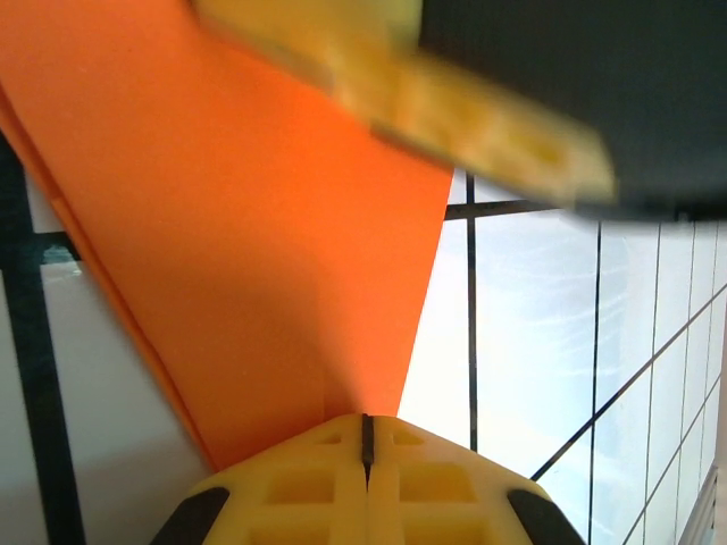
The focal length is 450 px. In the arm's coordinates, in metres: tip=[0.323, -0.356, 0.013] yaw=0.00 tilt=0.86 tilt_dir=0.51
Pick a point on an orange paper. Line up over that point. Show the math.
Orange paper: pixel (256, 237)
Spot straight below the gripper: (351, 431)
Offset right in the image ≈ -0.023 m
Offset up in the image ≈ 0.042 m
Image right, in the arm's axes = (cos(yaw), sin(yaw)) = (cos(0.00), sin(0.00)) = (1.000, 0.000)
Image up, in the arm's axes = (-sin(yaw), cos(yaw)) = (0.000, 1.000)
Move = offset right × image right + offset up × image up = -0.023 × (1.000, 0.000) + 0.042 × (0.000, 1.000) = (-0.023, 0.042) m
New position = tip + move = (0.323, -0.356) + (-0.023, 0.042) = (0.300, -0.314) m
Length of the move = √((-0.023)² + 0.042²) = 0.048 m
Lined up to begin with (within 0.02 m)? 0.048 ≥ 0.02, so no
